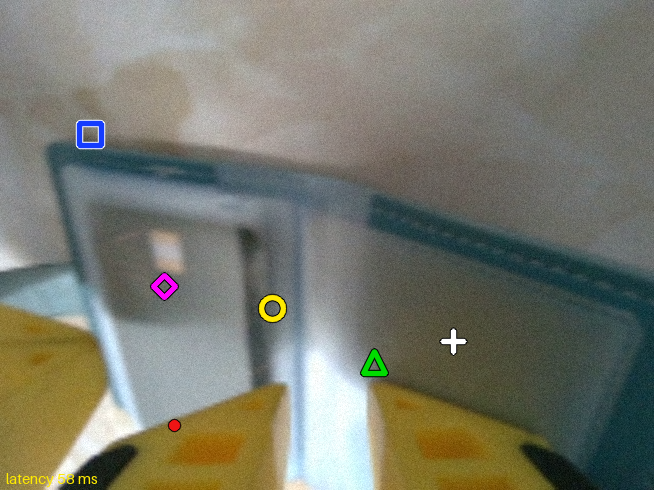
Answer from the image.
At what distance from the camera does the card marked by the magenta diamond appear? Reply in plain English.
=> The card marked by the magenta diamond sits about 11 centimeters away.
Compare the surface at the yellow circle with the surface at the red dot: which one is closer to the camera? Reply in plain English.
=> The surface at the red dot is closest.
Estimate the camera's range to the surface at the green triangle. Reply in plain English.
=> 9 centimeters from the camera.
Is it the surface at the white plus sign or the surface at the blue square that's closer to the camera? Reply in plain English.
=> The surface at the white plus sign is closer.
